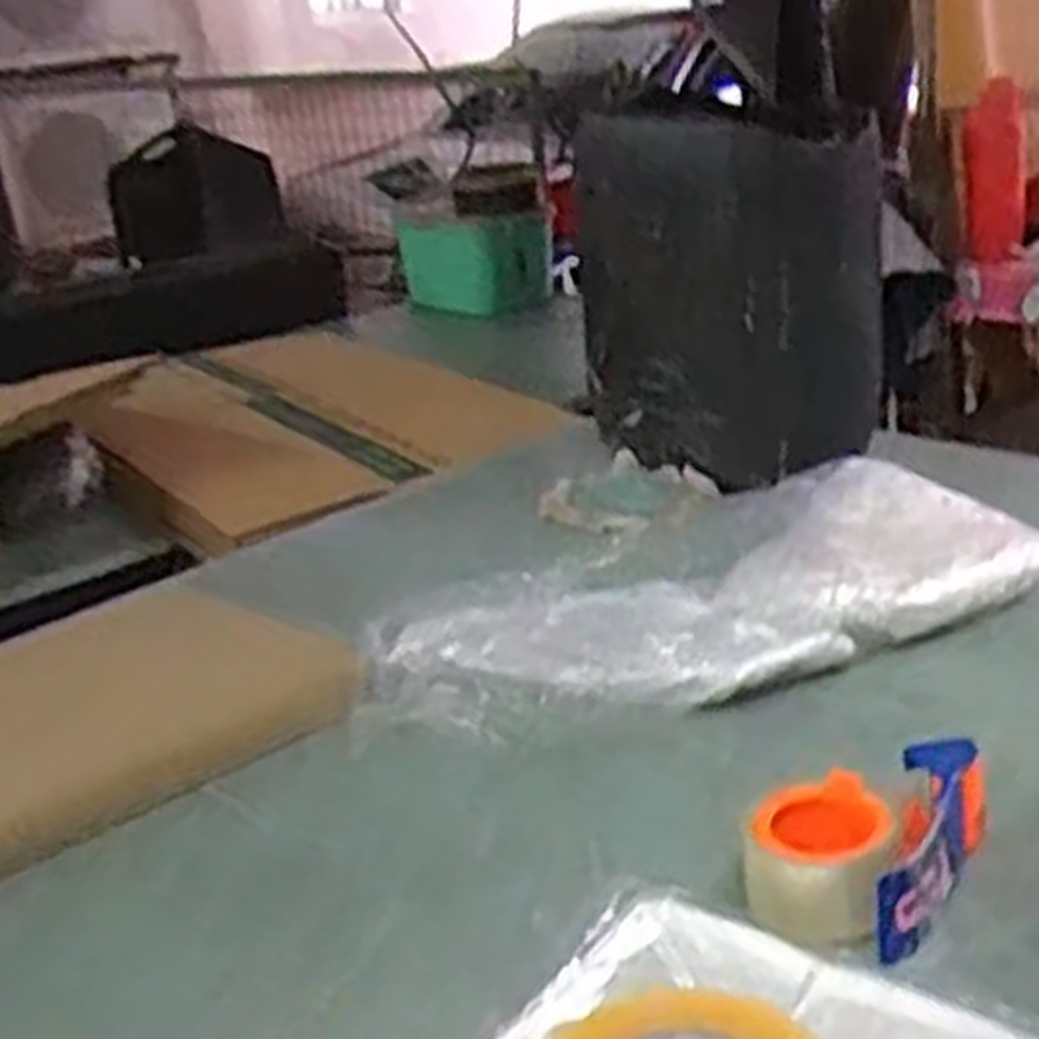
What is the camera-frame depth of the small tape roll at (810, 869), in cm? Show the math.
Opposite edges: (833, 768), (833, 948)
Actual size across the view ≈ 10.0 cm
Apparent size = 948 − 768 = 180 px
Focal length ≈ 1430 px
Distance = focal length × actual size / apparent size = 1430 × 10.0 / 180 = 79.4 cm
